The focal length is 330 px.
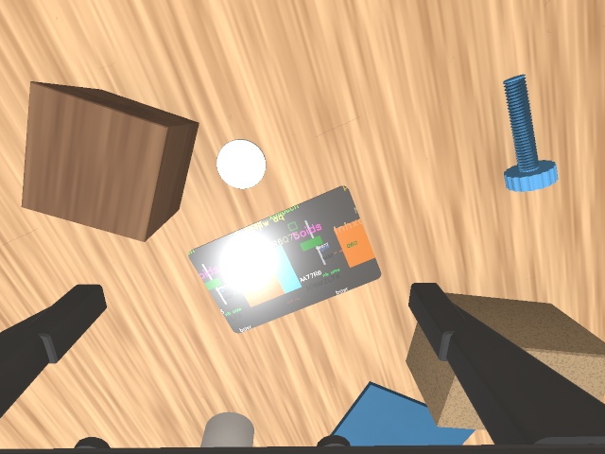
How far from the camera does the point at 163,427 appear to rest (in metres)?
0.202

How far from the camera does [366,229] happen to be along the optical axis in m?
0.164

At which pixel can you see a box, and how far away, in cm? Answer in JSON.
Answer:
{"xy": [528, 333], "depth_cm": 15.1}

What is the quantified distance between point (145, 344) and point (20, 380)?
115 millimetres

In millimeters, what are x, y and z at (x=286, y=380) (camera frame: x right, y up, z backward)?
(-9, -90, -194)

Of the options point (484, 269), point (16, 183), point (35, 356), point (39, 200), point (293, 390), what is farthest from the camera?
point (293, 390)

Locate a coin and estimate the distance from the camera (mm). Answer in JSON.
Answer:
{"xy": [241, 164], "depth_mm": 149}

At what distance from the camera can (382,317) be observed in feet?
0.598

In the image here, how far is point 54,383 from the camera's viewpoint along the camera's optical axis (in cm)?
18.7

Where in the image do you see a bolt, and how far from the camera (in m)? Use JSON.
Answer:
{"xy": [525, 143], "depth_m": 0.141}

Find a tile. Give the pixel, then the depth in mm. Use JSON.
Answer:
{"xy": [394, 421], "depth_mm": 205}

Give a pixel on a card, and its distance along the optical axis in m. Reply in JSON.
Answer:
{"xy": [287, 260], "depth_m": 0.167}

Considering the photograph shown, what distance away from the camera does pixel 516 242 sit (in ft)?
0.560

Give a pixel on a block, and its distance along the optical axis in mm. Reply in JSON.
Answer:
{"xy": [104, 159], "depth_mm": 107}

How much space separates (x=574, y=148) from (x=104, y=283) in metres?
0.238

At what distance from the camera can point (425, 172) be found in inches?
6.15

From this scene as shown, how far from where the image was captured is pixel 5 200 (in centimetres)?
15.1

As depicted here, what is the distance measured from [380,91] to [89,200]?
4.80 inches

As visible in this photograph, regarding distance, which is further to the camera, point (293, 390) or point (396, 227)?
point (293, 390)

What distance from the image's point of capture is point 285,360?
18.9 cm

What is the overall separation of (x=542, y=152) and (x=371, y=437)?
0.617 feet

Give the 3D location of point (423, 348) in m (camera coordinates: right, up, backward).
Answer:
(0.063, -0.063, -0.173)

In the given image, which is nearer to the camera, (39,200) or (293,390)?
(39,200)
